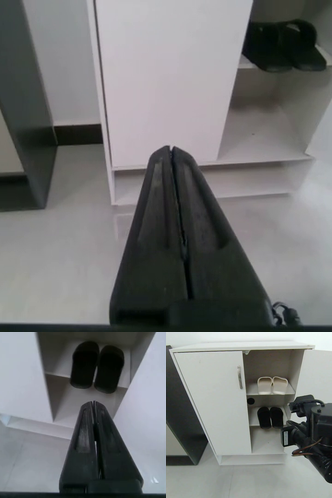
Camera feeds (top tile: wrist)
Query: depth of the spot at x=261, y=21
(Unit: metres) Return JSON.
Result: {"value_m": 0.735}
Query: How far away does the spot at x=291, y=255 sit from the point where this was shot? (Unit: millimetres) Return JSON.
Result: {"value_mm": 700}
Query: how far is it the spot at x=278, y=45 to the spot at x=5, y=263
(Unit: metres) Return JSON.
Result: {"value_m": 0.736}
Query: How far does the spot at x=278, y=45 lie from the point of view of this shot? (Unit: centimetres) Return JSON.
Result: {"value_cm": 63.4}
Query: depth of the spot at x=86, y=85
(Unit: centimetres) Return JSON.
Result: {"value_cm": 79.8}
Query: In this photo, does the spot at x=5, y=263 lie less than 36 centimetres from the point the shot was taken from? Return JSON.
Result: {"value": false}
